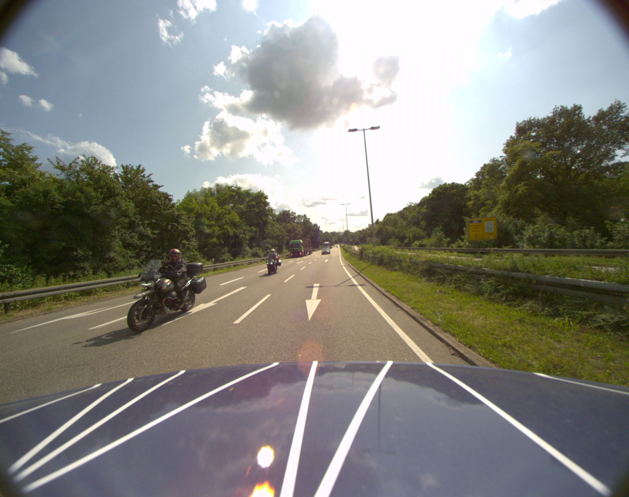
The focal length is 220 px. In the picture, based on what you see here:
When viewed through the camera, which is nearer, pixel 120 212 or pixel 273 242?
pixel 120 212

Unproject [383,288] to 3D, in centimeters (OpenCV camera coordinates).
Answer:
(238, 133, 777)

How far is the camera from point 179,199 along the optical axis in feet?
93.2

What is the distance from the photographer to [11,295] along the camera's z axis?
7.72m

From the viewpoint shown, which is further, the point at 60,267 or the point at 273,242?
the point at 273,242

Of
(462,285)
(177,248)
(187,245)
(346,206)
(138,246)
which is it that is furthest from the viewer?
(346,206)

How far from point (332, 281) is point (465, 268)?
590cm

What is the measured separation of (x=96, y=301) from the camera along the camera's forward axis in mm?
8783

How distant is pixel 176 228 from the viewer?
18.1 m

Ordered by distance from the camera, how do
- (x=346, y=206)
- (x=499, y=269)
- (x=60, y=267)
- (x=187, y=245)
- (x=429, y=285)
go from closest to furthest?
1. (x=499, y=269)
2. (x=429, y=285)
3. (x=60, y=267)
4. (x=187, y=245)
5. (x=346, y=206)

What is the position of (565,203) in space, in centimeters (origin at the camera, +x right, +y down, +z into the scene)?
(2656, -502, 2352)

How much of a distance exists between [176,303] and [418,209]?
82039 mm

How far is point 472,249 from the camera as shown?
70.6 ft

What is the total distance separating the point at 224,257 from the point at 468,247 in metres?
27.6

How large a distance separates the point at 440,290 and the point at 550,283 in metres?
2.92

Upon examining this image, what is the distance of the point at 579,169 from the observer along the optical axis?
27.0 meters

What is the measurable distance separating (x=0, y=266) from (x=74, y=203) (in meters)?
3.80

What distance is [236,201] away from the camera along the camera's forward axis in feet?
128

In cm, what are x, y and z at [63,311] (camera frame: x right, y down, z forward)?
(-861, 206, 754)

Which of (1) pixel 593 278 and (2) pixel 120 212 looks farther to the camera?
(2) pixel 120 212

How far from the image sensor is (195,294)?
579 cm

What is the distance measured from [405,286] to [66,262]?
54.5ft

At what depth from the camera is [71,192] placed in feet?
37.0
